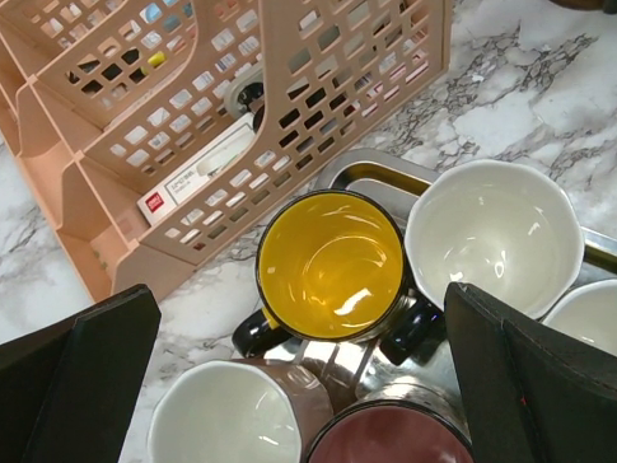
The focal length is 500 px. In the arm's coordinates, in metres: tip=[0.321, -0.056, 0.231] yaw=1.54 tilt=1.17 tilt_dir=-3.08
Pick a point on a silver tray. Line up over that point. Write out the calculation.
Silver tray: at (351, 369)
Where the gripper would land: (361, 333)
Offset right in the image: about -0.019 m
Offset up in the image: about -0.017 m
Image right, in the arm's axes = (cos(yaw), sin(yaw)) = (cos(1.54), sin(1.54)) = (0.031, 1.000)
Image up, in the arm's axes = (-sin(yaw), cos(yaw)) = (-1.000, 0.031)
Move = offset right * image right + offset up * image up = -0.019 * (0.031, 1.000) + (-0.017) * (-1.000, 0.031) = (0.016, -0.020) m
Target = tip + move = (0.321, -0.056) + (0.016, -0.020) = (0.337, -0.076) m
Length of the move = sqrt(0.016^2 + (-0.020)^2) = 0.026 m
Lined up to begin with (within 0.02 m)? 0.026 >= 0.02, so no
